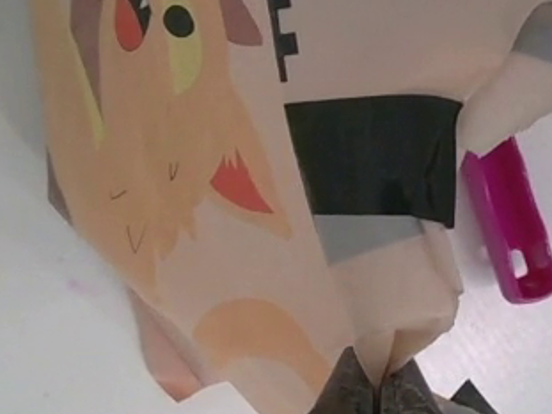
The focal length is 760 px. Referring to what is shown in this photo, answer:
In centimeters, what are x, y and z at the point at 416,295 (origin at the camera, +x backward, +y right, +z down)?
(-12.0, 2.3, 1.4)

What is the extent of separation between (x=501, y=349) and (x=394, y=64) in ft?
0.810

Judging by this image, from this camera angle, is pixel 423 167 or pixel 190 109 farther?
pixel 190 109

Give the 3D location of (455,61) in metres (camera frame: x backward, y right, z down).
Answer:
(-0.115, 0.027, -0.022)

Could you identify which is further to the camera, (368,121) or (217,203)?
(217,203)

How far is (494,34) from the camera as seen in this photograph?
0.112 m

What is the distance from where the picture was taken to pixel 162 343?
0.313 meters

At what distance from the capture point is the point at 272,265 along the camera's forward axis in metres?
0.144

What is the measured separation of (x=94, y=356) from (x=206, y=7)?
0.661 ft

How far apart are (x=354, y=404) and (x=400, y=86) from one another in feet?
0.159

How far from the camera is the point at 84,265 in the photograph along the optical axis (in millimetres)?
308

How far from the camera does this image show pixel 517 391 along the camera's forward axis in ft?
1.101

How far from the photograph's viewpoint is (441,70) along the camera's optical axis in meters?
0.115

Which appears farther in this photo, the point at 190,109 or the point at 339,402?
the point at 190,109

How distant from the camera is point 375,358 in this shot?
122 mm

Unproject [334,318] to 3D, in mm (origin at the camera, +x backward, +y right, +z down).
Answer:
(-128, 10, 19)

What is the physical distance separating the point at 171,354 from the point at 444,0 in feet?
0.750

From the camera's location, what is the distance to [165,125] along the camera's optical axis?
0.583 feet

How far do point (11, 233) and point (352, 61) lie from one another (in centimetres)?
21.7

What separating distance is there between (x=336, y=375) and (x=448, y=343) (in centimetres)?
22.0

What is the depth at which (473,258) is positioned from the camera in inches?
12.96
